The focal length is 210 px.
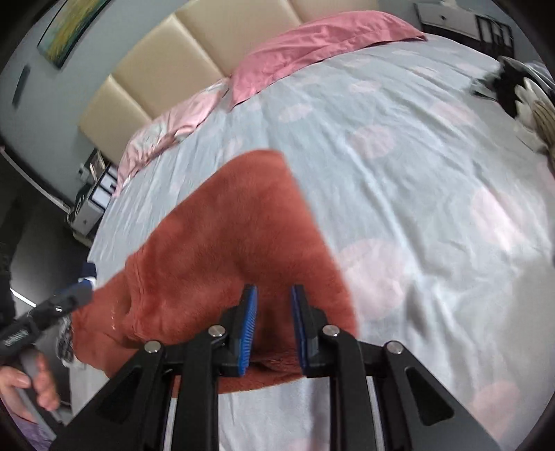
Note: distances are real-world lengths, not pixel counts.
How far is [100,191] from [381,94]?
144.3cm

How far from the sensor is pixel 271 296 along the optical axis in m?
0.137

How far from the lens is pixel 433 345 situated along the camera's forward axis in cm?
10.8

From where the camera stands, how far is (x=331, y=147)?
26.2 centimetres

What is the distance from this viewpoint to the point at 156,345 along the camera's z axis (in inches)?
2.53

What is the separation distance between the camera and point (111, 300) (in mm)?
315

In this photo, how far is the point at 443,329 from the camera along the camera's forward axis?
109 mm

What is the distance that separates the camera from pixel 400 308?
13.6 centimetres

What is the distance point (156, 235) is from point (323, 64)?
61.3 centimetres

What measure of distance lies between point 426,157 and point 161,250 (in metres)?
0.315

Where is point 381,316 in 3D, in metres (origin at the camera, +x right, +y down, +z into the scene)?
(0.082, 0.063, 0.141)

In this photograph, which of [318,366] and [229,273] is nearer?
[318,366]

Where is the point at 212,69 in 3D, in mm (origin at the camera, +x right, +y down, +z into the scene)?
(-299, -789, 760)

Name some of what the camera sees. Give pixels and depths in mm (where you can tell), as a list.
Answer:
- rust-red fleece garment (215, 236): 182 mm
- pale blue bed sheet (416, 173): 182 mm
- cream padded headboard (194, 45)

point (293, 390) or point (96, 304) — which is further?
point (96, 304)

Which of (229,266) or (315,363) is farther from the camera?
(229,266)

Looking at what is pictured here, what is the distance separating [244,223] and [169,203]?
337mm

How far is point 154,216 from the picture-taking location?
0.440 meters
